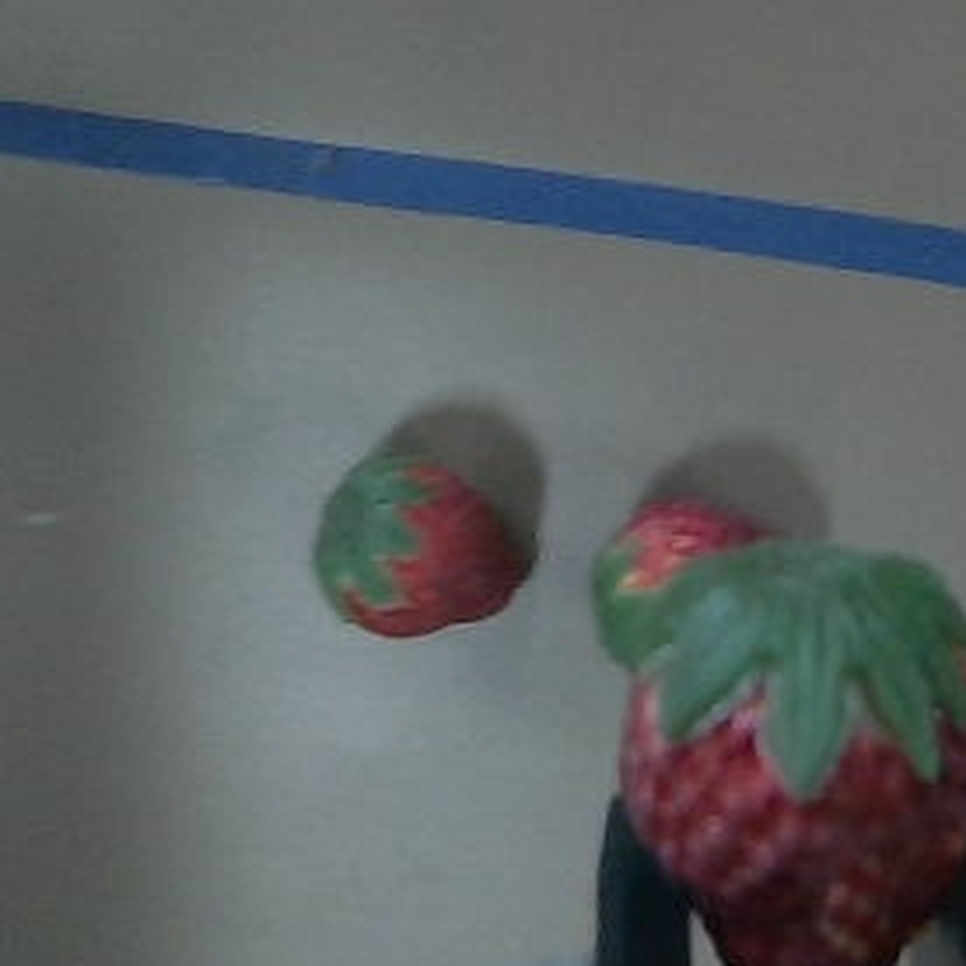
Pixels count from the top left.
[request] Looking at the picture, what's the actual width of the strawberry at (411, 551)? No need to be exact. Tell me briefly.
[reply] 0.03 metres or so.
